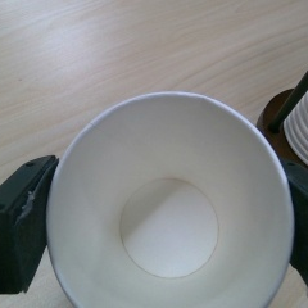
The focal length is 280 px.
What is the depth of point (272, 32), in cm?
28.2
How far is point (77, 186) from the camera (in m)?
0.092
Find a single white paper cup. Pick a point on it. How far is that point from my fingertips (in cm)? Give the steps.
Where the fingertips would meet: at (153, 172), depth ≈ 11.4 cm
Single white paper cup: at (168, 207), depth ≈ 11.2 cm
Ahead = object depth − fingertip depth = 11.2 − 11.4 = -0.2 cm
Right of the fingertips ≈ 0.6 cm
Down from the fingertips ≈ 1.4 cm
Distance = √(ahead² + right² + down²) = √((-0.2)² + 0.6² + 1.4²) = 1.5 cm
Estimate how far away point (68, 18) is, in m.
0.272
